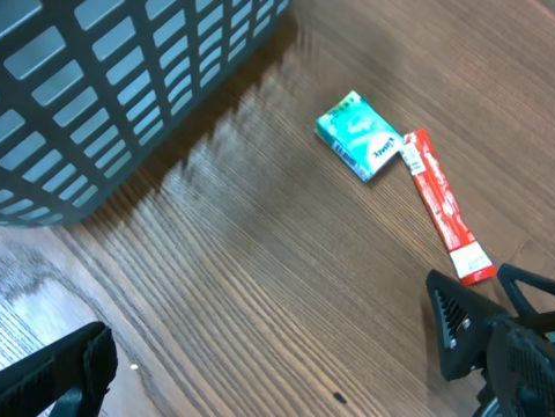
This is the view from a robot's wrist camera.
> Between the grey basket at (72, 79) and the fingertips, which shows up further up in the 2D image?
The grey basket at (72, 79).
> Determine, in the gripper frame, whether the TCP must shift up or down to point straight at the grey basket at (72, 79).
up
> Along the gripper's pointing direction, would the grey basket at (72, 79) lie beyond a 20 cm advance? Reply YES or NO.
NO.
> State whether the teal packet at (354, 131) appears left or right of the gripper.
right
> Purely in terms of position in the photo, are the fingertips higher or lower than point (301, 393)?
Higher.
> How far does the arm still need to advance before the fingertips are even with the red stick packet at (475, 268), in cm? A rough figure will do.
22
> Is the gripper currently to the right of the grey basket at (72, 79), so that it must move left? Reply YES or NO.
YES.
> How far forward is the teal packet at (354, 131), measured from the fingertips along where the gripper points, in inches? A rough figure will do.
11
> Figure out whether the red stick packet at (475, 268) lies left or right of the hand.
right
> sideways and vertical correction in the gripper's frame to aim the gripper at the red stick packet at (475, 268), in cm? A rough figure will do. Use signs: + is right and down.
(16, 13)
